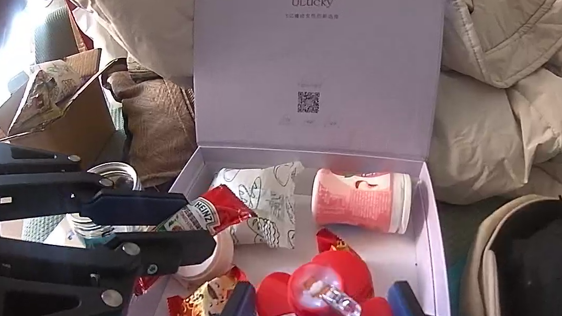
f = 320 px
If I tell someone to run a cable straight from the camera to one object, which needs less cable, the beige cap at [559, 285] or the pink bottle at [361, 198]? The beige cap
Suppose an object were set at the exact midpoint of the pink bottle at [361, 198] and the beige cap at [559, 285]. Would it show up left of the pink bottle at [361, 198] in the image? No
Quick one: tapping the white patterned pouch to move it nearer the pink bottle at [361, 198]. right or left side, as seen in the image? Left
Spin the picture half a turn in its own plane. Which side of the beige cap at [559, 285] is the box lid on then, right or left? Right
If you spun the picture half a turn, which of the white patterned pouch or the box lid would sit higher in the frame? The white patterned pouch
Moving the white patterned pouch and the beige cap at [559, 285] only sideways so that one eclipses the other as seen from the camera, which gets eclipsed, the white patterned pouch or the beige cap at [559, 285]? The white patterned pouch
